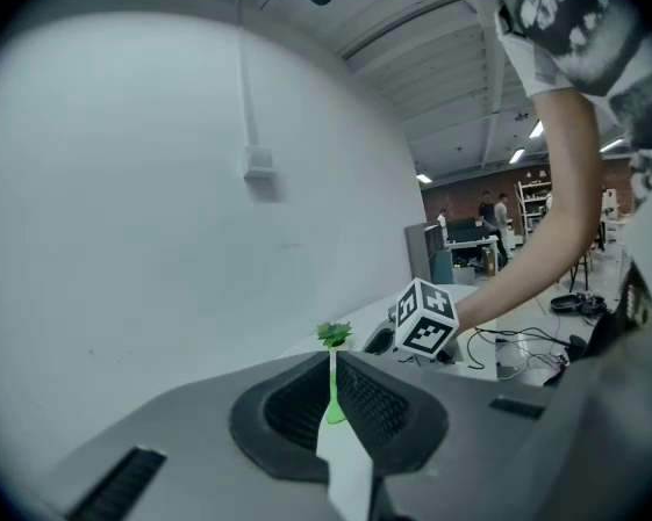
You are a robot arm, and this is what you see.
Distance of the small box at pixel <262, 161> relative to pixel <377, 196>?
0.752 m.
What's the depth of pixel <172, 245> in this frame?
0.328 m.
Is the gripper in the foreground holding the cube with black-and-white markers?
No, it isn't
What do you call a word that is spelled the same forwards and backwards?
A word that reads the same both ways is called a palindrome.
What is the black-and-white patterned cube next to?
A person's outstretched arm
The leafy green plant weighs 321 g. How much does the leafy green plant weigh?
321 g
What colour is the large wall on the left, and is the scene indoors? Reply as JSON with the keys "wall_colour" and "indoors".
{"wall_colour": "white", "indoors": true}
